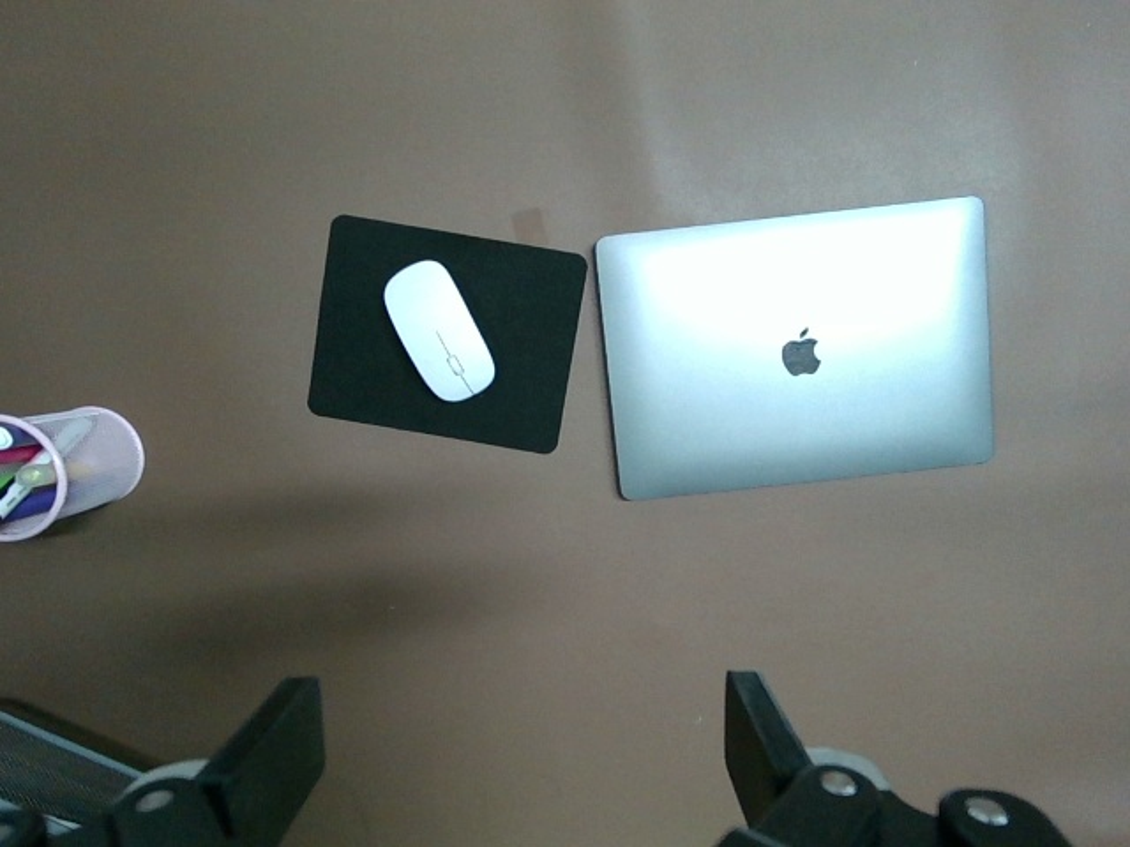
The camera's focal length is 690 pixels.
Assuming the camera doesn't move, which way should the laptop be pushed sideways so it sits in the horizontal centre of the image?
left
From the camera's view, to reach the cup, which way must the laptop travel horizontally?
left
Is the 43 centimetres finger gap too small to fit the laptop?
No
